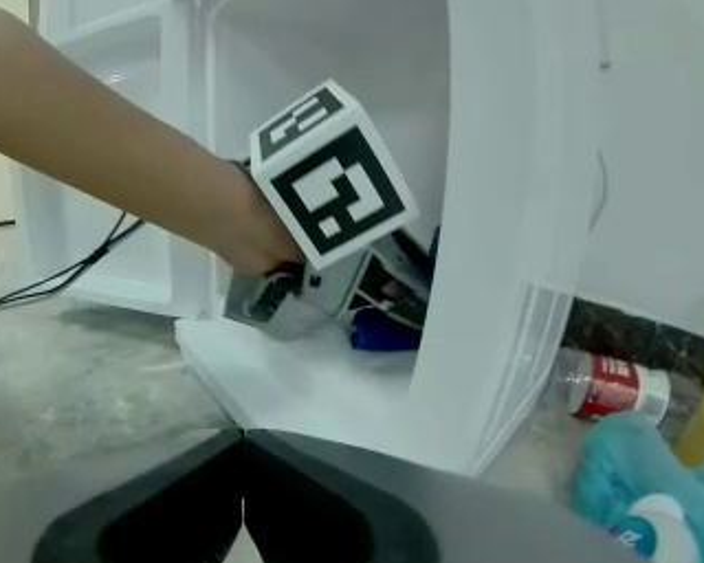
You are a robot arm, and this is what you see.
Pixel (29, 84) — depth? 106 mm
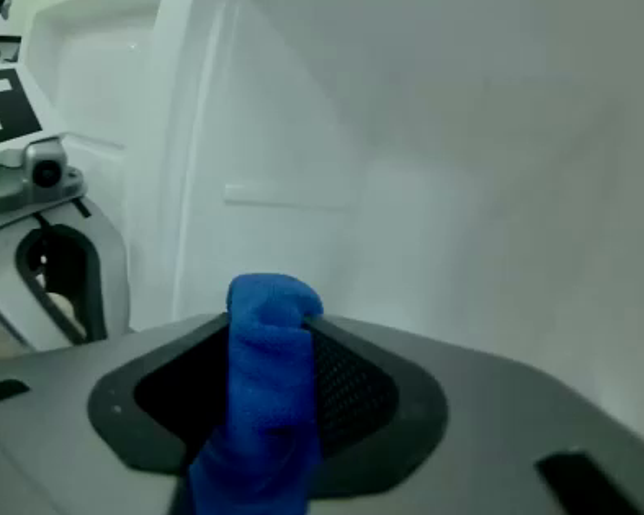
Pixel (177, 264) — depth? 174 mm
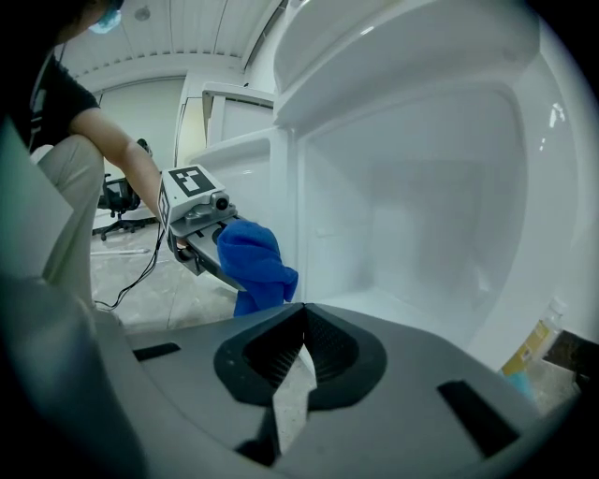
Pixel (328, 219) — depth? 248 mm
